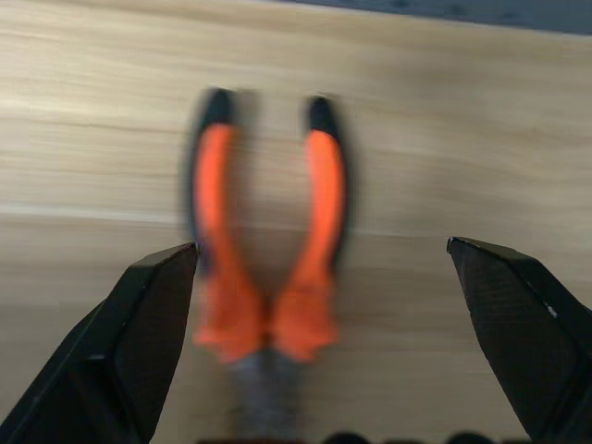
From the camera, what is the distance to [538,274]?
7.3 cm

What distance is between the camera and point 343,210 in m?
0.136

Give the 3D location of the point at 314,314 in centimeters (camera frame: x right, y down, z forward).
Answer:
(0.8, 3.2, 12.4)

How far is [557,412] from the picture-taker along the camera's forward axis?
64mm

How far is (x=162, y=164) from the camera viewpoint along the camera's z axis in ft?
0.486

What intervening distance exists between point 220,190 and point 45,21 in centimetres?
10.9

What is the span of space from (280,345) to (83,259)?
0.267ft

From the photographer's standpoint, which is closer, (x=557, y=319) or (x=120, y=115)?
(x=557, y=319)

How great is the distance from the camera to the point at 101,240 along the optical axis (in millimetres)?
140

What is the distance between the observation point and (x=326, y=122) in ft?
0.471

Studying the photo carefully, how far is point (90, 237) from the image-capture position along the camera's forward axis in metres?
0.140

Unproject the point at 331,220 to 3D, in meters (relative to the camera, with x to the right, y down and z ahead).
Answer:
(0.015, -0.001, 0.133)

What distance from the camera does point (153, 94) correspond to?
15.4cm

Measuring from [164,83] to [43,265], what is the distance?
0.087m

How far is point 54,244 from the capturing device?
0.453 feet

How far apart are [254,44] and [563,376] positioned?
0.520 feet

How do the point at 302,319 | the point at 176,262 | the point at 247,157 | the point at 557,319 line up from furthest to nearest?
the point at 247,157 → the point at 302,319 → the point at 176,262 → the point at 557,319

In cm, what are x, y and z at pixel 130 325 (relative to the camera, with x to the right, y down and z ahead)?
(-2.8, 1.8, 6.5)

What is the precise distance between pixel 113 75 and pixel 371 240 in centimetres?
12.9

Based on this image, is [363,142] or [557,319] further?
[363,142]

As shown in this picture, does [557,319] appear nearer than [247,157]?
Yes

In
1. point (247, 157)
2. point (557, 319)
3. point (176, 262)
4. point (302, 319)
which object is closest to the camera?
point (557, 319)

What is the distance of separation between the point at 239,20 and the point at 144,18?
4.1cm
